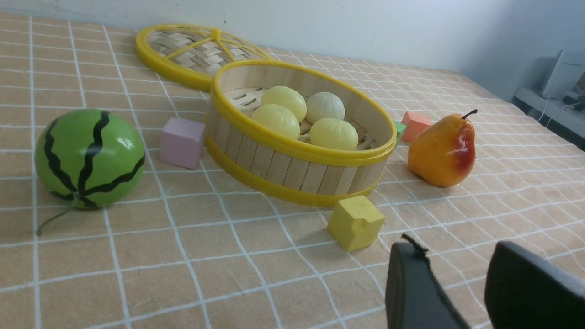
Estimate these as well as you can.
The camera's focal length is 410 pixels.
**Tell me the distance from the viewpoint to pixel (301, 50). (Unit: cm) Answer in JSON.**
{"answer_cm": 86.6}

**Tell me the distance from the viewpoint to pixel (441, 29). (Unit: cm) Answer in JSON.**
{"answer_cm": 101.6}

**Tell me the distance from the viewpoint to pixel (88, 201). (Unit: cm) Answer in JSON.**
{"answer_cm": 30.8}

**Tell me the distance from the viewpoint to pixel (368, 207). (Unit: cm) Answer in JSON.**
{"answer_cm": 38.7}

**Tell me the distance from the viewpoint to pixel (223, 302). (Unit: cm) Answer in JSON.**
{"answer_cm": 29.6}

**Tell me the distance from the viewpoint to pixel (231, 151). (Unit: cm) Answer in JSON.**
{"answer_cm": 41.8}

